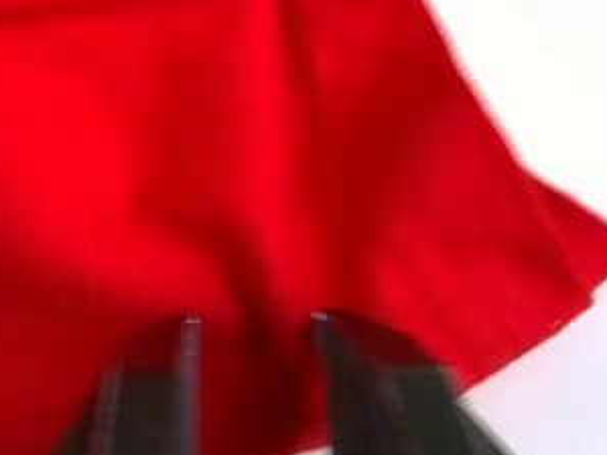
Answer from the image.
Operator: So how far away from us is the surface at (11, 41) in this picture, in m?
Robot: 0.109 meters
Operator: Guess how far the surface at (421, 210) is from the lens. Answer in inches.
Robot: 4.3 inches
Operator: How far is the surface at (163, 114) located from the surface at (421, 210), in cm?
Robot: 3.7 centimeters
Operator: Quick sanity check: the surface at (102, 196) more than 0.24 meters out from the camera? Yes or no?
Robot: No
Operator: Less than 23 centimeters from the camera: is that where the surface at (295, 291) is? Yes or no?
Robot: Yes
